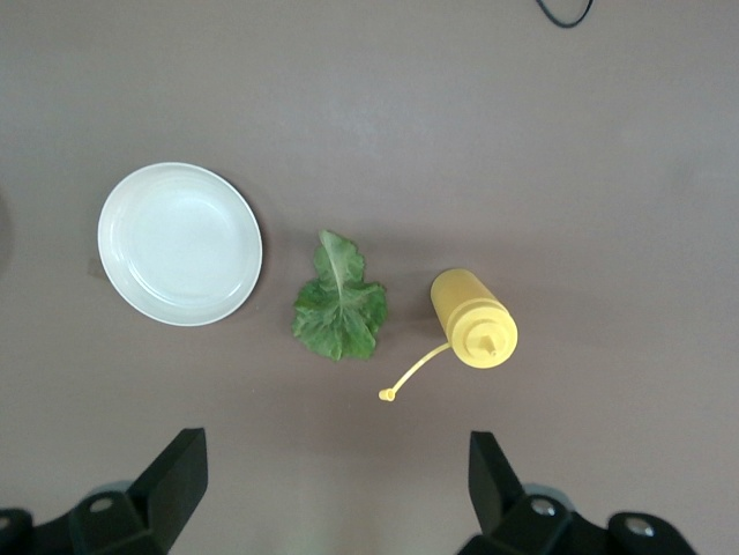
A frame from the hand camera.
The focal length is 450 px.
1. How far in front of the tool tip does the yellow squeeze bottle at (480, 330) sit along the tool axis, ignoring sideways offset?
23.8 centimeters.
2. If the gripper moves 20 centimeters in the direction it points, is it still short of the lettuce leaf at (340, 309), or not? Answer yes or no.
Yes.
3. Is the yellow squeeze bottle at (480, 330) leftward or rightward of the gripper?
Right.
